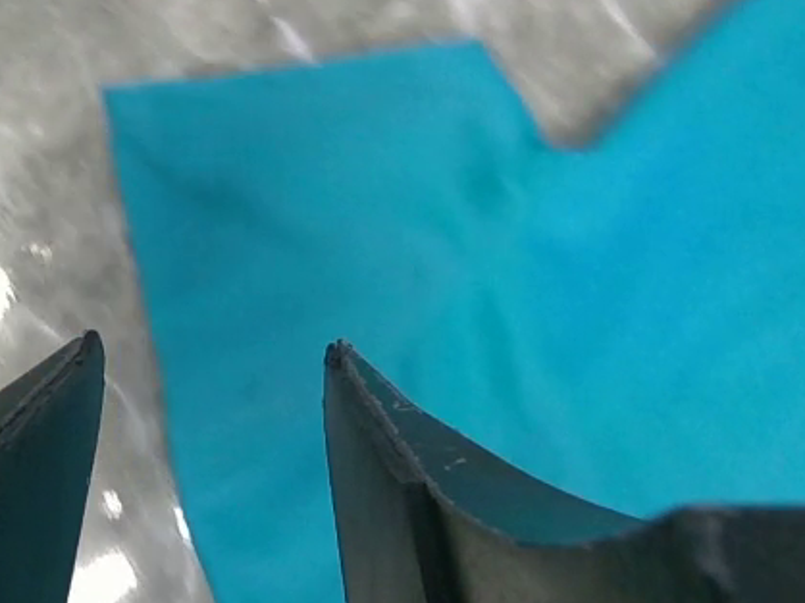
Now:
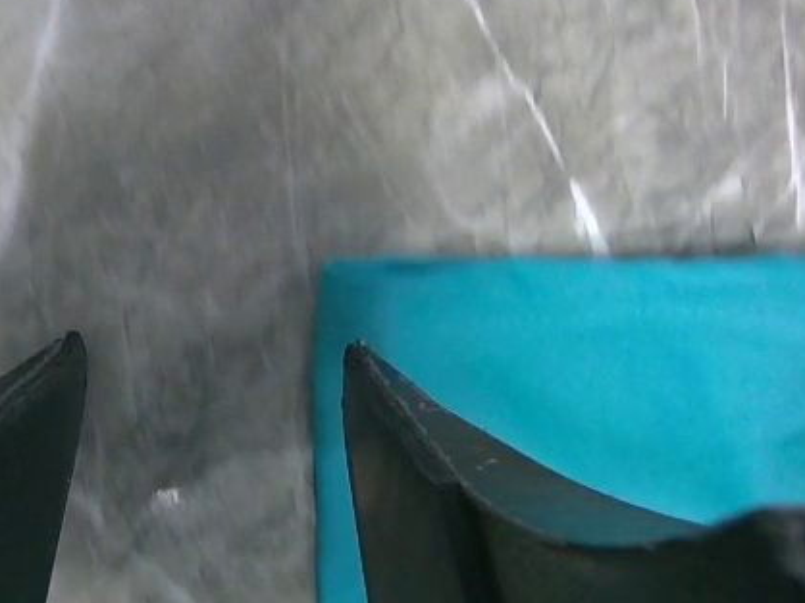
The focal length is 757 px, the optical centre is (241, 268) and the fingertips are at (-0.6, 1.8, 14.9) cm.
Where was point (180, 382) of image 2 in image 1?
[25, 183]
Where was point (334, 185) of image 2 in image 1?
[105, 42]
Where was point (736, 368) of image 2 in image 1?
[425, 130]
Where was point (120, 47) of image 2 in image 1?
out of view
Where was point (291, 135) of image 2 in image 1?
[71, 13]
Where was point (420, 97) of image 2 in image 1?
out of view
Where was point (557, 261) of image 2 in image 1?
[278, 72]
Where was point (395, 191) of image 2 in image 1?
[149, 40]
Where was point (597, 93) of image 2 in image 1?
out of view
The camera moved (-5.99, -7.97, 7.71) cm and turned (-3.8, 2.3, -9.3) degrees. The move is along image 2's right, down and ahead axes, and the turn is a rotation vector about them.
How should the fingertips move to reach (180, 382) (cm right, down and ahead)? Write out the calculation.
In image 1: (25, 183)
Lens distortion: small
Corrected for the turn = (25, 183) rotated by (3.8, -2.3, 9.3) degrees = (10, 93)
Shift in y = 93 - 382 = -289 px
Pixels from centre = 93 - 268 = -175 px
Depth = (focal length * move down - pixels from centre * move ahead) / shift = (757 * (-7.97) - (-175) * 7.71) / (-289) = (-6033.29 - (-1349.25)) / (-289) = -4684.04 / (-289) = 16.2 cm
Right of the camera = (x - centre x) * depth / focal length = (180 - 241) * 16.2 / 757 = -1.3 cm
Down from the camera = (y - centre y) * depth / focal length = (382 - 268) * 16.2 / 757 = 2.4 cm
Offset = (right, down, depth) - fingertips = (-1.3, 2.4, 16.2) - (-0.6, 1.8, 14.9) = (-0.7, 0.6, 1.3) cm
If I closed now, would that point be between the fingertips? maybe
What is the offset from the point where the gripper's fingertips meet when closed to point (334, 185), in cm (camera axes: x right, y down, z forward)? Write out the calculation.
In image 1: (105, 42)
Lens distortion: small
Corrected for the turn = (105, 42) rotated by (3.8, -2.3, 9.3) degrees = (114, -38)
Shift in y = -38 - 185 = -223 px
Pixels from centre = -38 - 268 = -306 px
Depth = (focal length * move down - pixels from centre * move ahead) / shift = (757 * (-7.97) - (-306) * 7.71) / (-223) = (-6033.29 - (-2359.26)) / (-223) = -3674.03 / (-223) = 16.5 cm
Right of the camera = (x - centre x) * depth / focal length = (334 - 241) * 16.5 / 757 = 2.0 cm
Down from the camera = (y - centre y) * depth / focal length = (185 - 268) * 16.5 / 757 = -1.8 cm
Offset = (right, down, depth) - fingertips = (2.0, -1.8, 16.5) - (-0.6, 1.8, 14.9) = (2.6, -3.6, 1.6) cm
If I closed now, would that point be between the fingertips? no
